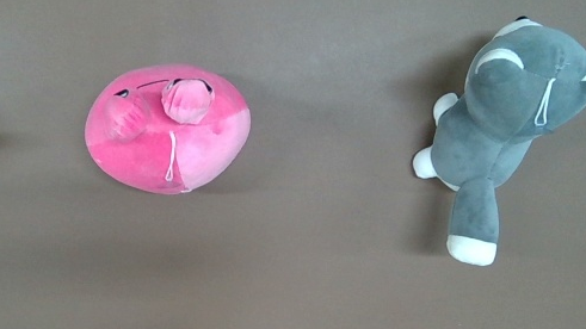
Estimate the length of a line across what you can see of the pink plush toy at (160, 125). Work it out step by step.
Physical span ≈ 16.4 cm
Edge pixels: (93, 103), (237, 151)
Span in the image = √((237 - 93)² + (151 - 103)²) = 152 px
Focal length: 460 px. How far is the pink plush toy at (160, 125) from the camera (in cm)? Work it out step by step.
Depth = focal length · physical span / span in the image = 460 · 16.4 / 152 = 49.6 cm
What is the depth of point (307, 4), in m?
0.57
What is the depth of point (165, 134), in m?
0.47
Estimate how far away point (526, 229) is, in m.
0.62
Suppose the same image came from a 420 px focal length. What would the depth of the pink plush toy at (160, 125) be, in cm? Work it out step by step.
Depth = focal length · physical span / span in the image = 420 · 16.4 / 152 = 45.3 cm
